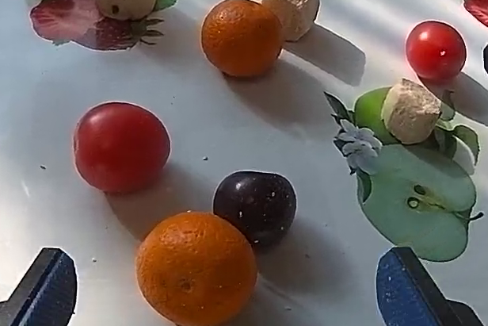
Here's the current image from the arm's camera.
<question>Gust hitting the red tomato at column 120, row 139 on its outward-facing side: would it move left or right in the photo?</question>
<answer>right</answer>
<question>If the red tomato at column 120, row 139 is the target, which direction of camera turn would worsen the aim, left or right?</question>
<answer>right</answer>
